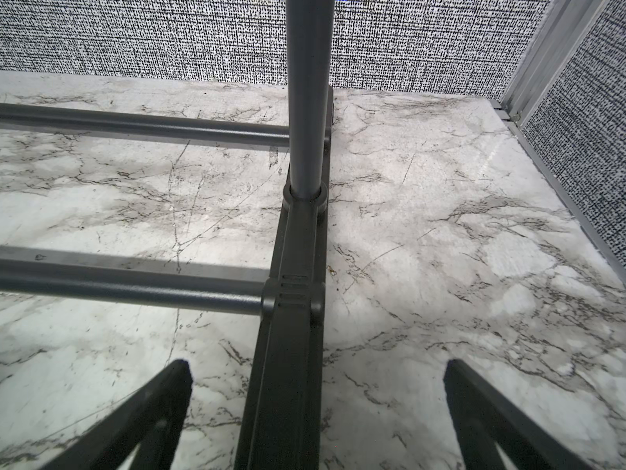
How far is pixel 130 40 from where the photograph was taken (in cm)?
34.8

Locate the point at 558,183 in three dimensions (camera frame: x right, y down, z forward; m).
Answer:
(0.270, -0.053, 0.280)

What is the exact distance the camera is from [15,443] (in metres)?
0.139

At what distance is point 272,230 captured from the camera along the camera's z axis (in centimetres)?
21.7

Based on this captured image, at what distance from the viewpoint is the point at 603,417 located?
5.84 inches

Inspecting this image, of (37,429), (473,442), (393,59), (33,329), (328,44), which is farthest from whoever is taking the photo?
(393,59)

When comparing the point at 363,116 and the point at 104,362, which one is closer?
the point at 104,362

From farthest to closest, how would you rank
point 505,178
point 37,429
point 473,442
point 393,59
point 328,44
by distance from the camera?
1. point 393,59
2. point 505,178
3. point 37,429
4. point 328,44
5. point 473,442

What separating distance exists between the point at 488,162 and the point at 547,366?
204 mm

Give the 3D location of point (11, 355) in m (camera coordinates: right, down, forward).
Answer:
(-0.179, 0.067, 0.161)

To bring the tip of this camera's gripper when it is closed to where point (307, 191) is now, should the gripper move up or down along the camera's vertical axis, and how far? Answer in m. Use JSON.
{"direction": "up", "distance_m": 0.076}

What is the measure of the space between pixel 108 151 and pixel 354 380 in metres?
0.313

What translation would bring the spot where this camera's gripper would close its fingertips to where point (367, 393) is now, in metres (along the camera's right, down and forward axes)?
(0.028, 0.035, 0.054)

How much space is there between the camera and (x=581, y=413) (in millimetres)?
149

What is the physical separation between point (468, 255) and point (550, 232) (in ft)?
0.290

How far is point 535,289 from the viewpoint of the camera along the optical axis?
19.3cm

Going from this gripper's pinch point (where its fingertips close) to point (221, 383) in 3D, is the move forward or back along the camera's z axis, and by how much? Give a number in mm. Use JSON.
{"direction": "forward", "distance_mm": 58}

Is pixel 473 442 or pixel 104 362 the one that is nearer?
pixel 473 442

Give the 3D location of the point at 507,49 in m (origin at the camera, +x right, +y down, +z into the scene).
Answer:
(0.240, -0.213, 0.312)

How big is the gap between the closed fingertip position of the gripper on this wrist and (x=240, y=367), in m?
0.081

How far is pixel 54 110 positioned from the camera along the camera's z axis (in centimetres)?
28.1

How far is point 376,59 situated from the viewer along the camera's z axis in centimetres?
33.4

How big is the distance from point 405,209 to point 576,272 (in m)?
0.138

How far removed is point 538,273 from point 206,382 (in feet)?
0.812

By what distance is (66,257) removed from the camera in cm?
20.3

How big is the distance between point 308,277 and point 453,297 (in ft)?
0.372

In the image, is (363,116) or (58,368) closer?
(58,368)
